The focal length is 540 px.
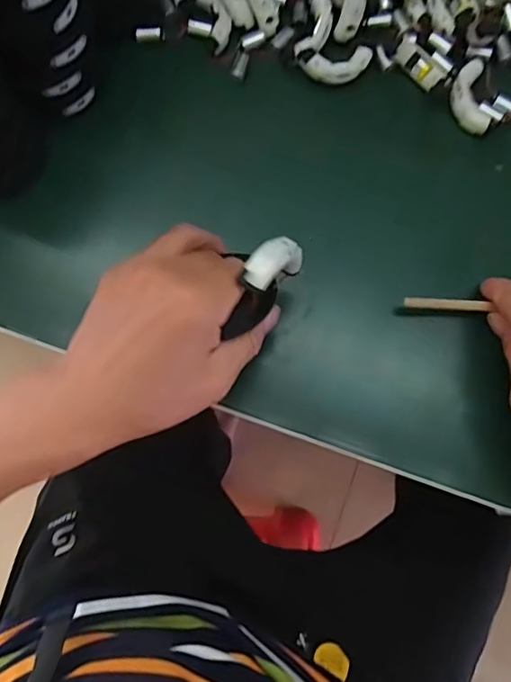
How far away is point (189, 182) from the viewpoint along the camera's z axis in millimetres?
464

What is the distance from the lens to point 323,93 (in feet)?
1.40

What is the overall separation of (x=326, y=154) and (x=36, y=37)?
0.23 meters

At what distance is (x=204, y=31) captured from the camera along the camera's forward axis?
41.2 centimetres

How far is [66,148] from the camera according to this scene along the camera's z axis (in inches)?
16.40

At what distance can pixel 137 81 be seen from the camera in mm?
416

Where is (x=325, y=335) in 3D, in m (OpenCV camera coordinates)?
(0.049, -0.004, 0.377)

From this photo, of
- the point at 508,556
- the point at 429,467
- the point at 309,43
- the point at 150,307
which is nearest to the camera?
the point at 150,307

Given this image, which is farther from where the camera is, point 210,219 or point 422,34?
point 210,219

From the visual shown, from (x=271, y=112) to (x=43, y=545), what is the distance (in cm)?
44.1

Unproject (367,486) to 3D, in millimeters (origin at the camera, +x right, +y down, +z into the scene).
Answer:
(214, 277, 1029)

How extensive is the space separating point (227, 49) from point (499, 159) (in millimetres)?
223

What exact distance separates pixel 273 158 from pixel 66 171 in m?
0.17

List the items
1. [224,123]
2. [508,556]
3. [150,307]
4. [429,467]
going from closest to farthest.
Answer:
[150,307], [429,467], [224,123], [508,556]

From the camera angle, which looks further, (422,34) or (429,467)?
(422,34)

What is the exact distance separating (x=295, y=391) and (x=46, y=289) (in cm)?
25.6

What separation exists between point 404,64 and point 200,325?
0.897 ft

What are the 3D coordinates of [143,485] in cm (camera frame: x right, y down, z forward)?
(-12.3, 15.8, 59.1)

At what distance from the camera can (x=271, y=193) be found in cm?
47.2

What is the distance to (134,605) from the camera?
458 millimetres

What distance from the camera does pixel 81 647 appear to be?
407mm

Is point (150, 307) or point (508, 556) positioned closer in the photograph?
point (150, 307)

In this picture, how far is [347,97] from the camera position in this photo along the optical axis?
425 millimetres
